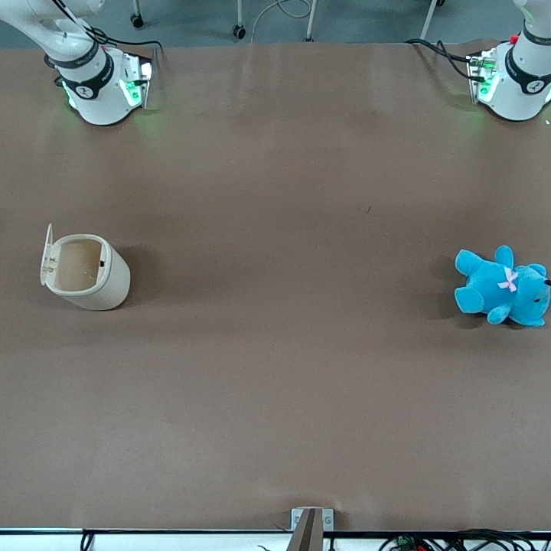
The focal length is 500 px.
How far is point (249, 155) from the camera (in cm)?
125.4
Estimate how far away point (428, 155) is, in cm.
125.1
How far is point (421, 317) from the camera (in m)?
1.099
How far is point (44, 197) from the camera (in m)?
1.224
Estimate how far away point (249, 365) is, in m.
1.073
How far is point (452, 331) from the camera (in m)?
1.091
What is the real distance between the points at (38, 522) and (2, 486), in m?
0.105
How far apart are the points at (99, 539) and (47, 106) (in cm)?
104.8
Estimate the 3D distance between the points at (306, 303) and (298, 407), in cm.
22.5
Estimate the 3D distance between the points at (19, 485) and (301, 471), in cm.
55.5
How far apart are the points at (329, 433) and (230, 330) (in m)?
0.301
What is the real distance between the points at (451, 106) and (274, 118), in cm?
46.0
